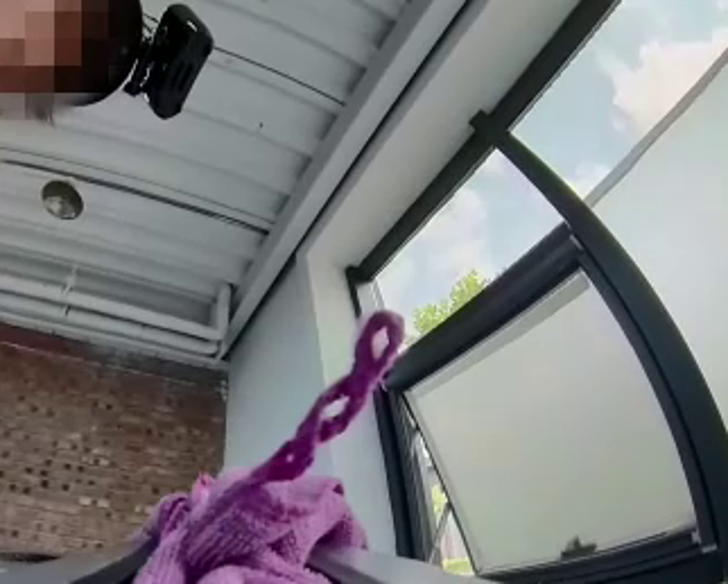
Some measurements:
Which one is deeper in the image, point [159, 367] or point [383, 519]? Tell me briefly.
Of point [383, 519] and point [159, 367], the more remote from the camera is point [159, 367].
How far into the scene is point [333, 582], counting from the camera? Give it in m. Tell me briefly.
Point [333, 582] has a depth from the camera of 0.07 m.
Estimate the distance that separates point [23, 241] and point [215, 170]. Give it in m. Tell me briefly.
The 3D distance between point [23, 241] and point [215, 170] comes to 1.27 m.
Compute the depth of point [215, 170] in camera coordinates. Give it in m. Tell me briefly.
From where the picture was taken, point [215, 170] is about 1.57 m away.
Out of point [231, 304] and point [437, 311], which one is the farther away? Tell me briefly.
Comparing point [437, 311] and point [231, 304], the more distant object is point [231, 304].
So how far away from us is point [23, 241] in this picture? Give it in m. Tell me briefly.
From the lens, point [23, 241] is about 1.38 m away.
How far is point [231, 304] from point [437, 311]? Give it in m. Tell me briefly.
From point [231, 304] to point [437, 311] it is 1.29 m.
